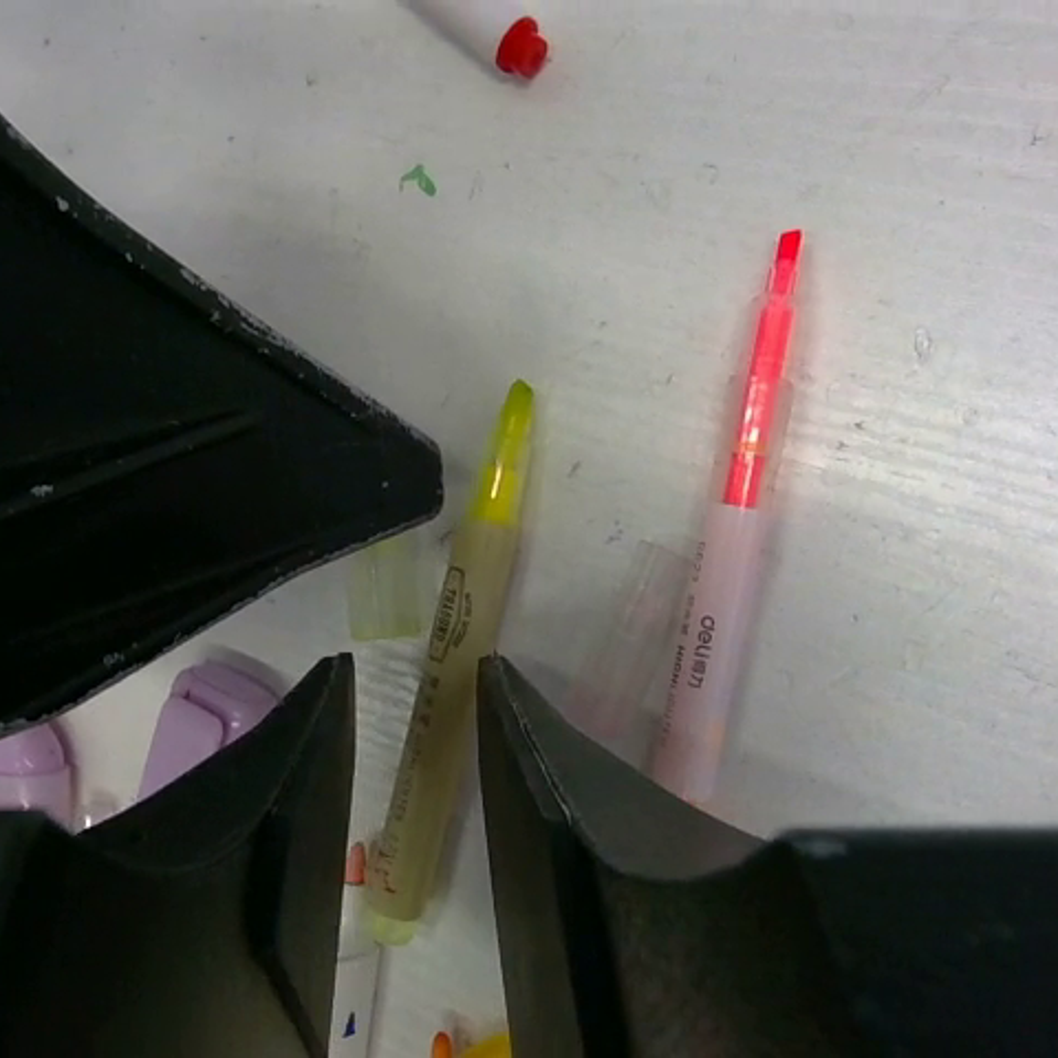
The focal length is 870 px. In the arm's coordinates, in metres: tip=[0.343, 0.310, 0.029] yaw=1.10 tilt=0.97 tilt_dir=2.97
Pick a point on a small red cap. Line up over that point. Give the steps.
Small red cap: at (523, 49)
Going straight down, the gripper lands at: (433, 642)
Error right in the image ≈ 0.018 m
Error up in the image ≈ 0.104 m
Image right, in the arm's axes = (cos(yaw), sin(yaw)) = (cos(1.10), sin(1.10)) = (0.454, 0.891)
Image up, in the arm's axes = (-sin(yaw), cos(yaw)) = (-0.891, 0.454)
Move = error right * image right + error up * image up = 0.018 * (0.454, 0.891) + 0.104 * (-0.891, 0.454) = (-0.084, 0.063) m
Target = tip + move = (0.343, 0.310) + (-0.084, 0.063) = (0.259, 0.373) m
Length of the move = sqrt((-0.084)^2 + 0.063^2) = 0.105 m
Lined up before the move (within 0.02 m)? 0.105 >= 0.02, so no
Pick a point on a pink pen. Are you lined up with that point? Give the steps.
Pink pen: at (724, 585)
Going straight down, the gripper lands at: (433, 642)
Error right in the image ≈ 0.050 m
Error up in the image ≈ 0.011 m
Image right, in the arm's axes = (cos(yaw), sin(yaw)) = (cos(1.10), sin(1.10)) = (0.454, 0.891)
Image up, in the arm's axes = (-sin(yaw), cos(yaw)) = (-0.891, 0.454)
Move = error right * image right + error up * image up = 0.050 * (0.454, 0.891) + 0.011 * (-0.891, 0.454) = (0.013, 0.050) m
Target = tip + move = (0.343, 0.310) + (0.013, 0.050) = (0.356, 0.360) m
Length of the move = sqrt(0.013^2 + 0.050^2) = 0.052 m
Lined up (within 0.02 m)? 0.052 >= 0.02, so no
